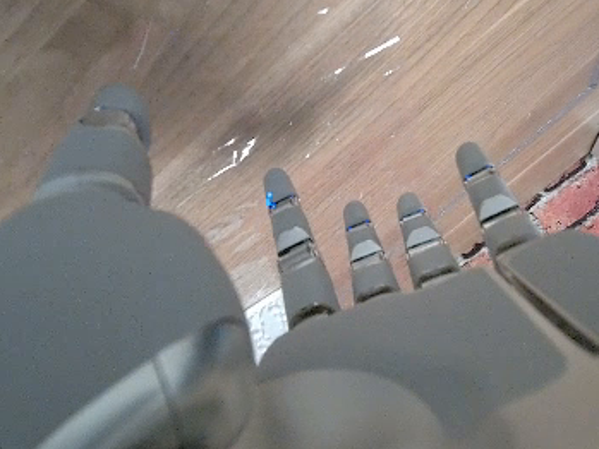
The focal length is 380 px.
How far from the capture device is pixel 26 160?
17.7cm

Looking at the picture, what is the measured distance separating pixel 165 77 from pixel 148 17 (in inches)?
1.04

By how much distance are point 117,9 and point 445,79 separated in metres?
0.227

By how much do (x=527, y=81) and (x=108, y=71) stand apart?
36.1 cm

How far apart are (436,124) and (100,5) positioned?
0.869 feet

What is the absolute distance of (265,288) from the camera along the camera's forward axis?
0.393 metres

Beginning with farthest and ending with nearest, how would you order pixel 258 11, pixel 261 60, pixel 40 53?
pixel 261 60
pixel 258 11
pixel 40 53

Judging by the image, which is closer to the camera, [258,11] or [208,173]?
[258,11]

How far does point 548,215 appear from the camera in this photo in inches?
26.42

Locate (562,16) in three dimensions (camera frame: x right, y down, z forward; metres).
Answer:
(0.221, -0.161, 0.296)

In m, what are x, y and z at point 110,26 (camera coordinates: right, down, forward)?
(-0.072, -0.071, 0.152)

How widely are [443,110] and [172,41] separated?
0.756 ft

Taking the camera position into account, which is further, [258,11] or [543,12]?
[543,12]

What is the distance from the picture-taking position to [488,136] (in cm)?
39.6

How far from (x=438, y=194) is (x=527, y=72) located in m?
0.153

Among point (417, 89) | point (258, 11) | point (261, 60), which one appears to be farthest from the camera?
point (417, 89)

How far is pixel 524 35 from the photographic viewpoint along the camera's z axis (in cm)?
29.0

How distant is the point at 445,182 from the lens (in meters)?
0.426

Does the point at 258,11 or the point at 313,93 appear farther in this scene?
the point at 313,93

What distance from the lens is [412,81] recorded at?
265mm

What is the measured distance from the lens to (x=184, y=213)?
0.828ft

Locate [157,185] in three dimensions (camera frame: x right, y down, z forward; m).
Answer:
(-0.079, -0.020, 0.224)

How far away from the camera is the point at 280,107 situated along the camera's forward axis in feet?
0.733
